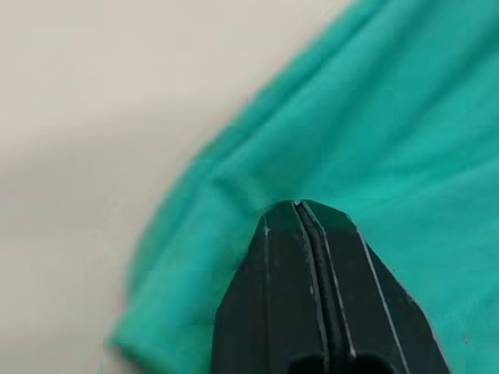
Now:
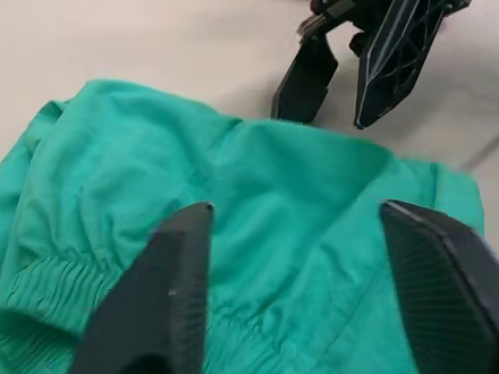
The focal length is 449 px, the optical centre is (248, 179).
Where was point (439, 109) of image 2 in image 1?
out of view
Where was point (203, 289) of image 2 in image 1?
on the gripper
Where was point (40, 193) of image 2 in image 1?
moved
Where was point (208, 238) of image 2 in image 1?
on the gripper
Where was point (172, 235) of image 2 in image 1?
on the gripper
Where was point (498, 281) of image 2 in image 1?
on the gripper
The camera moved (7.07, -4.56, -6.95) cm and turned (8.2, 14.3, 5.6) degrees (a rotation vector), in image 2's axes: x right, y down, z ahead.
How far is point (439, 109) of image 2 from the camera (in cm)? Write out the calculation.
Match in image 1: out of view, so can't triangulate
Estimated depth ≈ 27.8 cm
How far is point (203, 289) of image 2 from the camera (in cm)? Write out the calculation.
Match in image 1: it moves with the camera, so can't triangulate
Estimated depth ≈ 7.8 cm
